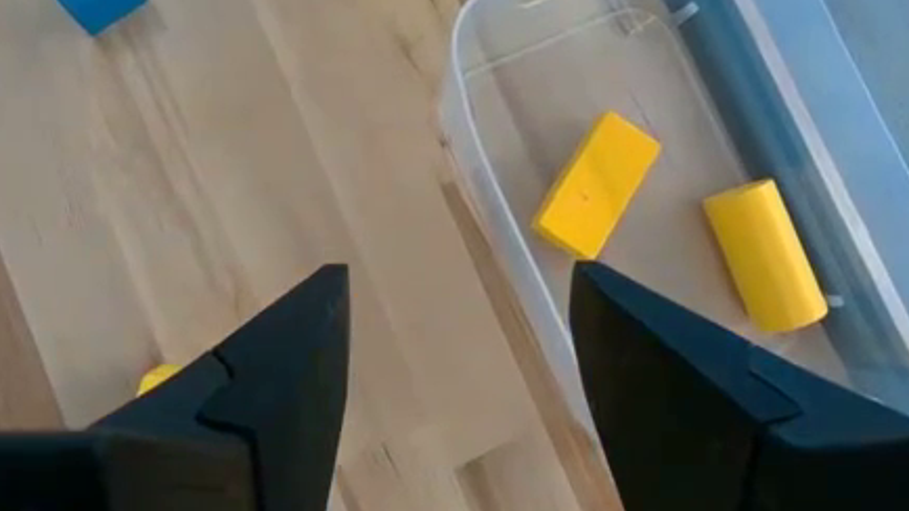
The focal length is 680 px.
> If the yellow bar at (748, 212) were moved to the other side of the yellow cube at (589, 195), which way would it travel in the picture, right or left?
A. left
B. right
A. left
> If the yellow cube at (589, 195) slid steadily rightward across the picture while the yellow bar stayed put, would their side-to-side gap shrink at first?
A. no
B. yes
B. yes
